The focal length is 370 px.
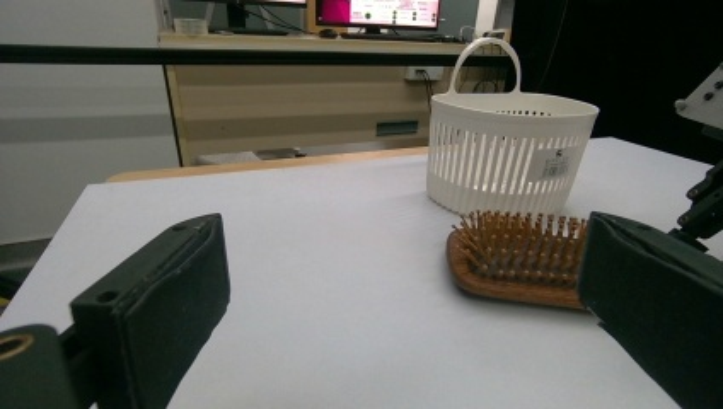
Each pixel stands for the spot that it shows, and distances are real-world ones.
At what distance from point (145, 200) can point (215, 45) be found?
3.452 ft

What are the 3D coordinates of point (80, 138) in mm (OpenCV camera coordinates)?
(-924, -217, 1205)

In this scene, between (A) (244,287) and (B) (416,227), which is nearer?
(A) (244,287)

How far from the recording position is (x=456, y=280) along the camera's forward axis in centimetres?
24.6

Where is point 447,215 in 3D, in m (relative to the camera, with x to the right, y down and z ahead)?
(0.081, 0.010, 0.354)

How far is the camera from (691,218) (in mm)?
253

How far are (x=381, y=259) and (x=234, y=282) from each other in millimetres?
106

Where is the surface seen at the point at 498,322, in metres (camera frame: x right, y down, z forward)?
(0.083, 0.072, 0.223)

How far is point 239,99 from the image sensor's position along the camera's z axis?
4.500 ft

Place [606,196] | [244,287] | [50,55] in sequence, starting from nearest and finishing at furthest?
[244,287]
[606,196]
[50,55]

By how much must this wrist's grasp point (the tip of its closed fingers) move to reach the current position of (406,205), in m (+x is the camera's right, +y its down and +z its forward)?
(0.035, -0.007, 0.258)

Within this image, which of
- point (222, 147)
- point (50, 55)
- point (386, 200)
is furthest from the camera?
point (222, 147)

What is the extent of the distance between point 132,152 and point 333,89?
768 mm

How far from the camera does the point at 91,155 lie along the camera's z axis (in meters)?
1.237

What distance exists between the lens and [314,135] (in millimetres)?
1550

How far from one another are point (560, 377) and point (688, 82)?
1.469 m

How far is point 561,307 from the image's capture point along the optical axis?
23.8 cm

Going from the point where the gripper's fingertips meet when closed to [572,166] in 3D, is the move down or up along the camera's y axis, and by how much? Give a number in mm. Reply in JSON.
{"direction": "up", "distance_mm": 43}

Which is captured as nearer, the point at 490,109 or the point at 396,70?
the point at 490,109

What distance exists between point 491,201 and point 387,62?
3.201 feet

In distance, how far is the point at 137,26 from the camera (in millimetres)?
1150

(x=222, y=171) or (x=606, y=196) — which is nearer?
(x=606, y=196)

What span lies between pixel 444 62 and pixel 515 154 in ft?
3.509

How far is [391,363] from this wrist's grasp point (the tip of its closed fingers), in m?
0.109

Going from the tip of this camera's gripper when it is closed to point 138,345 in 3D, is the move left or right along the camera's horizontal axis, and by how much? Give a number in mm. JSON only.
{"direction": "left", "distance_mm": 45}

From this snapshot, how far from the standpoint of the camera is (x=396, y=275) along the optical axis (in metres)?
0.263

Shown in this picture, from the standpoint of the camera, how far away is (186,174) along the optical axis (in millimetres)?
474
